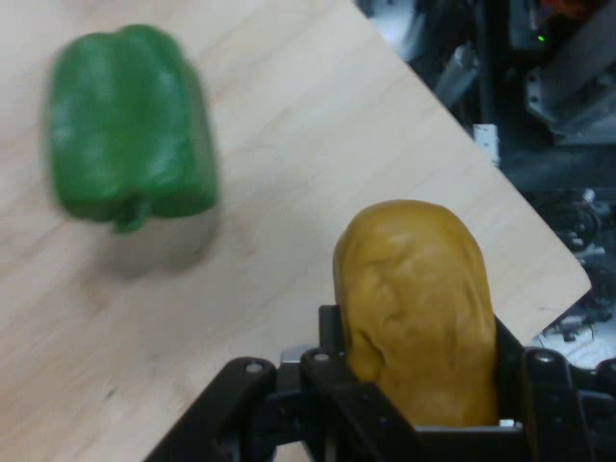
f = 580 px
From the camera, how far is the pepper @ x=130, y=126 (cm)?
Approx. 22.8 centimeters
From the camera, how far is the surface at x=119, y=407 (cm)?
Approx. 28.1 centimeters
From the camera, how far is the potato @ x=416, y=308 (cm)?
Approx. 15.2 centimeters
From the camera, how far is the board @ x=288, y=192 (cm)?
Approx. 28.9 centimeters
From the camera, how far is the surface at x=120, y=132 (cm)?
Approx. 22.8 centimeters
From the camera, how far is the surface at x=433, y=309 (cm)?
Approx. 15.2 centimeters
